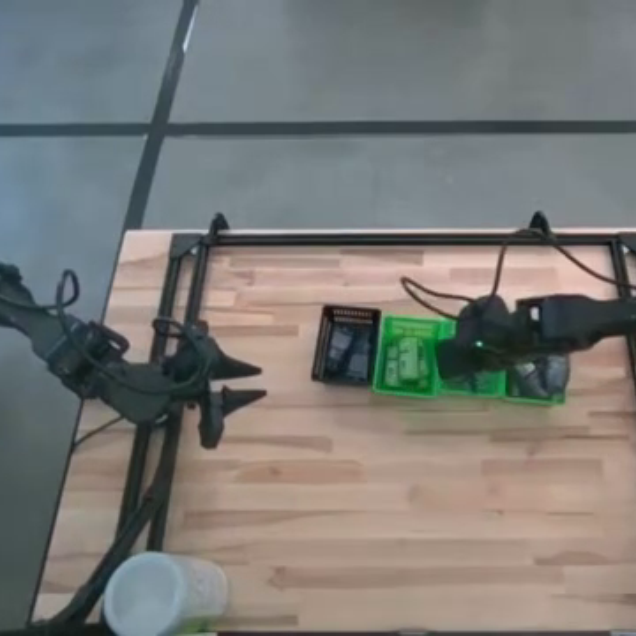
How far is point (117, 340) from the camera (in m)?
0.689
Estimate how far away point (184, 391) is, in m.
0.739
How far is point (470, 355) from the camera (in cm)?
87.1
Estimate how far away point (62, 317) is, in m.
0.698
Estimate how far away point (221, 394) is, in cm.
75.1
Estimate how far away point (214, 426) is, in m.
0.705
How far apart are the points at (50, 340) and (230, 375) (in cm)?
23.4
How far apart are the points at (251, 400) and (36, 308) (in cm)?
29.6
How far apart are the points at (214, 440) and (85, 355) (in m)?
0.186
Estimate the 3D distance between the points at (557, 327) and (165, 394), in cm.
51.2
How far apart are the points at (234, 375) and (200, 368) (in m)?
0.111
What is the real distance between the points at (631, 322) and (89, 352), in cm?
66.3
